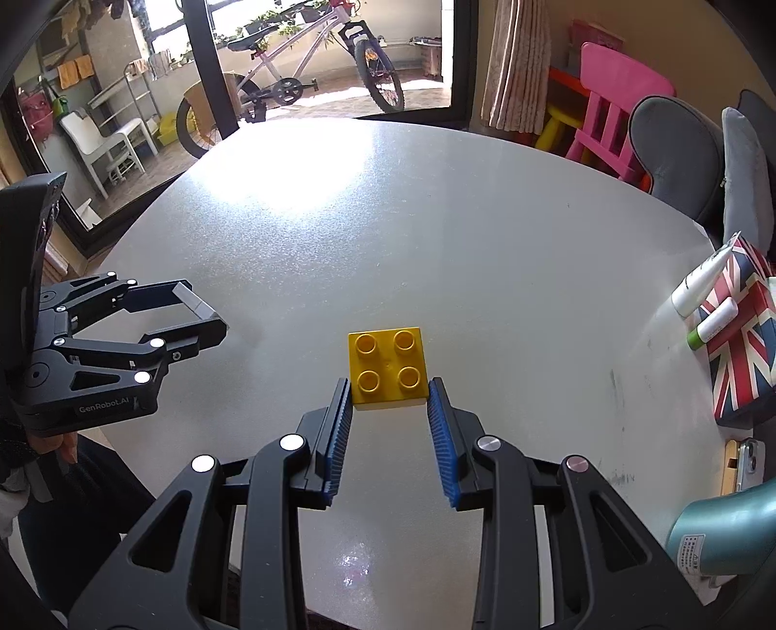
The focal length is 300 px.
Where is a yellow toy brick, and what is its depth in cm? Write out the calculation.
Location: (386, 359)
Opposite edges: (350, 369), (424, 363)
Size in the image = √((424 - 350)² + (369 - 363)²) = 74 px
True size ≈ 3.1 cm
Depth = focal length × true size / size in the image = 300 × 3.1 / 74 = 12.6 cm
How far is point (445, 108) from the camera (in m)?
1.181
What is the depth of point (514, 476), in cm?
6.4
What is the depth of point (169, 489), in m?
0.052
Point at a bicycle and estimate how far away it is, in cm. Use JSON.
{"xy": [378, 75], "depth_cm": 118.7}
